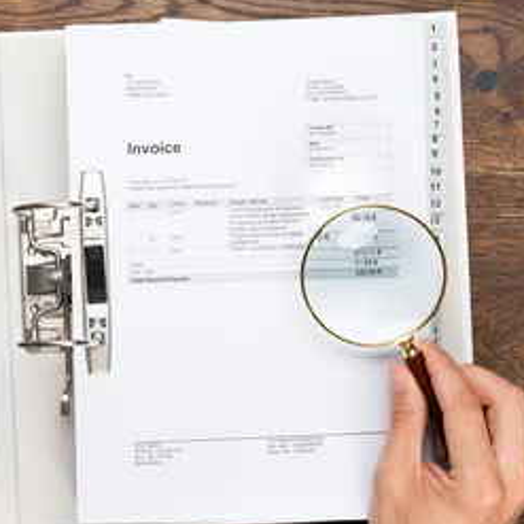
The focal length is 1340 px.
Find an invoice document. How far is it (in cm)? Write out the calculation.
Position in the image: (240, 247)
Endpoints: (194, 522), (300, 22)
Apparent size = sqrt((300 - 194)**2 + (522 - 22)**2) = 511 px
Actual size ~ 30.1 cm
Distance from the camera = focal length * actual size / apparent size = 1340 * 30.1 / 511 = 78.9 cm
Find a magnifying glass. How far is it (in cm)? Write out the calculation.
Position in the image: (378, 285)
Endpoints: (344, 211), (446, 457)
Apparent size = sqrt((446 - 344)**2 + (457 - 211)**2) = 266 px
Actual size ~ 15.5 cm
Distance from the camera = focal length * actual size / apparent size = 1340 * 15.5 / 266 = 78.1 cm
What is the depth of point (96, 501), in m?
0.795
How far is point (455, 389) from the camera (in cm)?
76.4
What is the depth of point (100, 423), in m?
0.792
